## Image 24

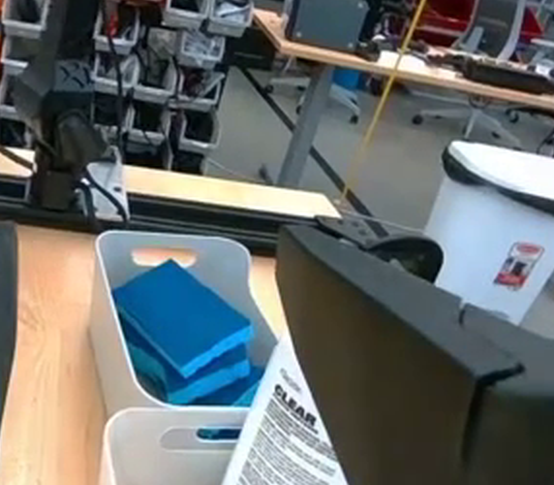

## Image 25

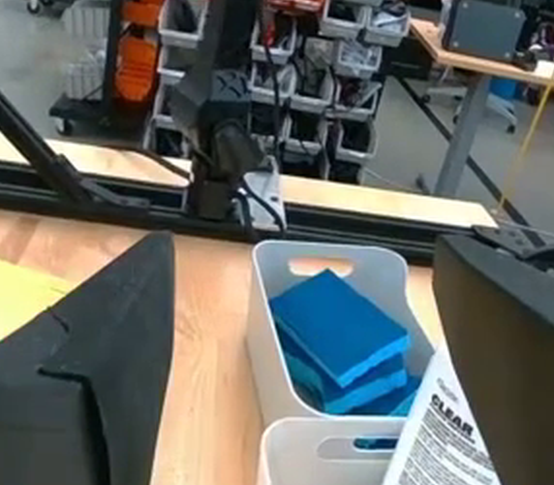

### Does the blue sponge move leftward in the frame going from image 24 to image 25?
no

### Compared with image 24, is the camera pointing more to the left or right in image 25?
left

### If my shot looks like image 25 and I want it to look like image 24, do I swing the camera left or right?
right

